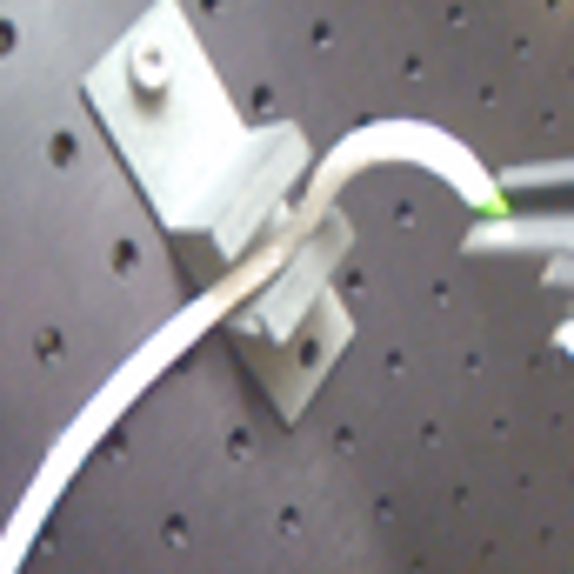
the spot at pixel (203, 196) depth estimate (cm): 16.5
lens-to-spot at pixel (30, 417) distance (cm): 15.6
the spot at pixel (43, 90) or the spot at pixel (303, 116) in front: spot at pixel (43, 90)
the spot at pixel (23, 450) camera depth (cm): 15.6
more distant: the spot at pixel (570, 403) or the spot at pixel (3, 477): spot at pixel (570, 403)
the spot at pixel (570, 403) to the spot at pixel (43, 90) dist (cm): 21.4
